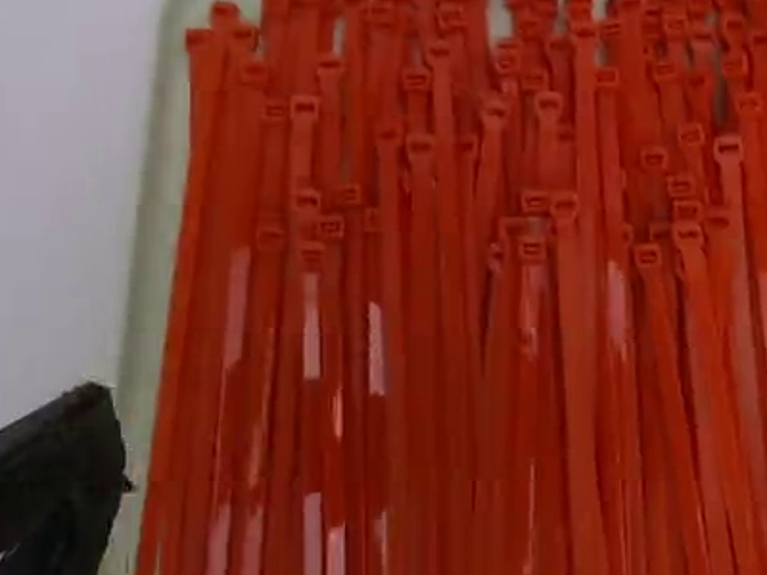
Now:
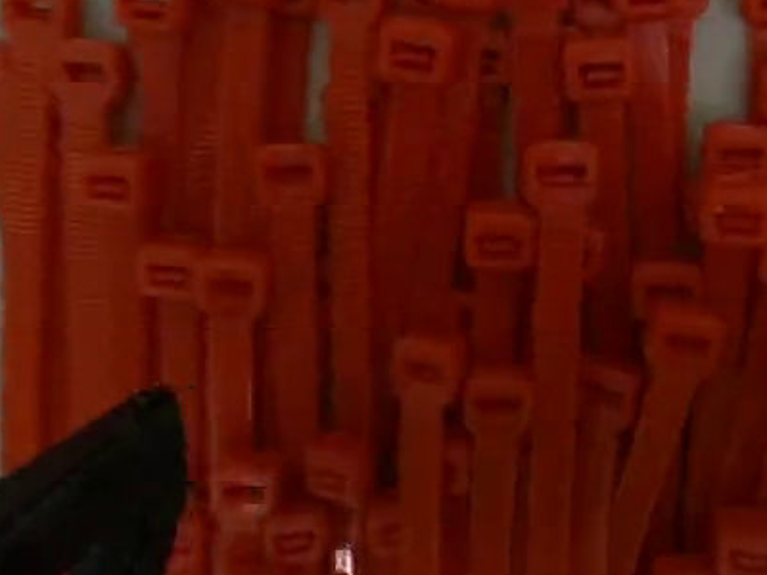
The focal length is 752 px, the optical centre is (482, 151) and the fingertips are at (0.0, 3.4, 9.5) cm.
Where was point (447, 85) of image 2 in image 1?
[393, 28]
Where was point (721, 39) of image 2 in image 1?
[501, 14]
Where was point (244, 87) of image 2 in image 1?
[310, 37]
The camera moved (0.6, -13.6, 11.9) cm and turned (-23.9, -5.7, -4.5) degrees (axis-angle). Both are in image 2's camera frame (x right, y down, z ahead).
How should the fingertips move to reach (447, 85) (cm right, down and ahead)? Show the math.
Same point in image 1: (393, 28)
Lens distortion: small
Corrected for the turn = (393, 28) rotated by (23.9, 5.7, 4.5) degrees = (486, -344)
Disparity in y = -344 − 85 = -429 px
Pixels from centre = -344 − 151 = -495 px
Depth = (focal length × move down − pixels from centre × move ahead) ÷ disparity = (752 × (-13.6) − (-495) × 11.9) ÷ (-429) = (-10227.2 − (-5890.5)) ÷ (-429) = -4336.7 ÷ (-429) = 10.1 cm
Right of the camera = (x − centre x) × depth ÷ focal length = (447 − 482) × 10.1 ÷ 752 = -0.5 cm
Down from the camera = (y − centre y) × depth ÷ focal length = (85 − 151) × 10.1 ÷ 752 = -0.9 cm
Offset = (right, down, depth) − fingertips = (-0.5, -0.9, 10.1) − (0.0, 3.4, 9.5) = (-0.5, -4.3, 0.6) cm
Would closing now pinch that exact spot? no
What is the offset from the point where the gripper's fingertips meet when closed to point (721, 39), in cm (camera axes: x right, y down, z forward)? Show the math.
Same point in image 1: (501, 14)
Lens distortion: small
Corrected for the turn = (501, 14) rotated by (23.9, 5.7, 4.5) degrees = (615, -358)
Disparity in y = -358 − 39 = -397 px
Pixels from centre = -358 − 151 = -509 px
Depth = (focal length × move down − pixels from centre × move ahead) ÷ disparity = (752 × (-13.6) − (-509) × 11.9) ÷ (-397) = (-10227.2 − (-6057.1)) ÷ (-397) = -4170.1 ÷ (-397) = 10.5 cm
Right of the camera = (x − centre x) × depth ÷ focal length = (721 − 482) × 10.5 ÷ 752 = 3.3 cm
Down from the camera = (y − centre y) × depth ÷ focal length = (39 − 151) × 10.5 ÷ 752 = -1.6 cm
Offset = (right, down, depth) − fingertips = (3.3, -1.6, 10.5) − (0.0, 3.4, 9.5) = (3.3, -5.0, 1.0) cm
Would closing now pinch that exact spot? no
